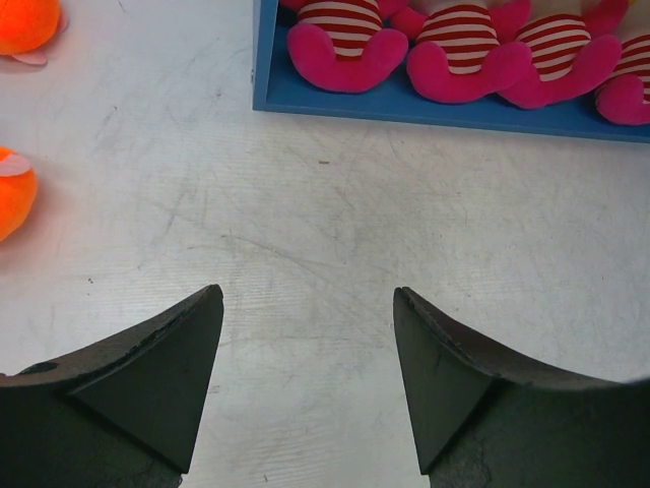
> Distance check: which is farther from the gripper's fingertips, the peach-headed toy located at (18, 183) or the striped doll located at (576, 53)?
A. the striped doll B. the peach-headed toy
A
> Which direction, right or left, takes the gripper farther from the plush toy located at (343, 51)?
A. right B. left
B
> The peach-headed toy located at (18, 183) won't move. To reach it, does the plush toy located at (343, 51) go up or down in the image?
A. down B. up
A
